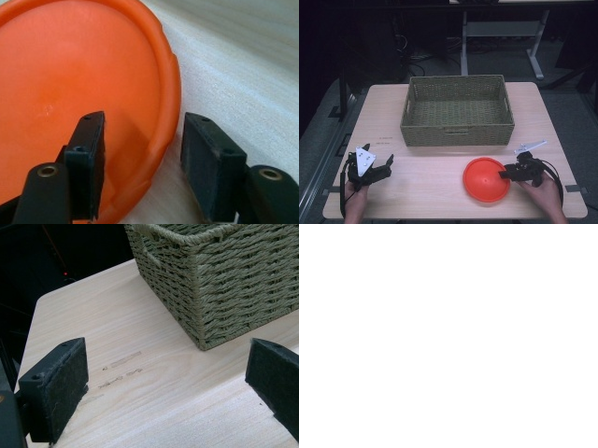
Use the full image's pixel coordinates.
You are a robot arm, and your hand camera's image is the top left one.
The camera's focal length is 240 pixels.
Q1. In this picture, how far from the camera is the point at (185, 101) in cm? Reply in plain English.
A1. Looks like 12.7 centimetres.

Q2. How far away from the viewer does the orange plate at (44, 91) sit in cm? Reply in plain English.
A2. Approximately 13.8 centimetres.

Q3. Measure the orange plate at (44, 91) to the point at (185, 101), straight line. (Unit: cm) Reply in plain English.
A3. Just about 8.1 centimetres.

